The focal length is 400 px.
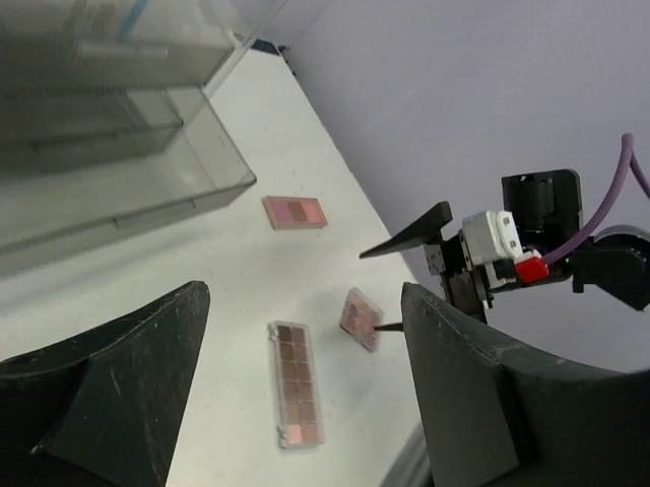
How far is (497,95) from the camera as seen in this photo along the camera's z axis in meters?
0.655

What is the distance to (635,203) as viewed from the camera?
0.589m

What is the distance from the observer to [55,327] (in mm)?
304

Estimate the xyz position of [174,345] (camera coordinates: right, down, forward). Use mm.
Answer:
(-43, 29, 118)

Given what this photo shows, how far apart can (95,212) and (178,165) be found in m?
0.120

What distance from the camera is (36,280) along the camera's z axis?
0.309m

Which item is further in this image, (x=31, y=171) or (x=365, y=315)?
(x=365, y=315)

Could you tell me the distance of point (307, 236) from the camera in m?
0.570

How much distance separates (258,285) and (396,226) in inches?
16.81

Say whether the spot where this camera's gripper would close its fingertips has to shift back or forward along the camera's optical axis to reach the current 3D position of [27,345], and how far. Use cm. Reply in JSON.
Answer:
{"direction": "forward", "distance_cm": 13.7}

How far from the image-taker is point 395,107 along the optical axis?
753 millimetres

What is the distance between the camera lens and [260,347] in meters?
0.426

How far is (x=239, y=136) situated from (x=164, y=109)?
0.201m

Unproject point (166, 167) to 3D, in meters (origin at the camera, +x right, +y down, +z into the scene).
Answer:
(-0.171, -0.090, 0.448)

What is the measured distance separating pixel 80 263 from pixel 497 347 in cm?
35.1

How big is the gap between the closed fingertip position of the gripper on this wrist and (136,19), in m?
0.236

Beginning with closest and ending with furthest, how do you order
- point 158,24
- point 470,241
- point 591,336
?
point 158,24 < point 470,241 < point 591,336

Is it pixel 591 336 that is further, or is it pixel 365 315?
pixel 591 336

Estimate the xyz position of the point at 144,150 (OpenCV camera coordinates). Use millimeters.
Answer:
(-183, -102, 420)

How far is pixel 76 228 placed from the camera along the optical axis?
0.243 meters

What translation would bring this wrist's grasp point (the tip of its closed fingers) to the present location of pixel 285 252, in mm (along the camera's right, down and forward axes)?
(-36, -10, 375)

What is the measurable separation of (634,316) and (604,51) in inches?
15.90

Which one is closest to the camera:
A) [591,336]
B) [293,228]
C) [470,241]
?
[470,241]

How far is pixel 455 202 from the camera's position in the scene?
734 millimetres

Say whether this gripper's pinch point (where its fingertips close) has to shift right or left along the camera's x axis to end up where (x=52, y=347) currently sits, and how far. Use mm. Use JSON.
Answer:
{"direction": "left", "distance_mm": 53}

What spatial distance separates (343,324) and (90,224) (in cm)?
35.4

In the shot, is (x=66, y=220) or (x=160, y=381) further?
(x=66, y=220)
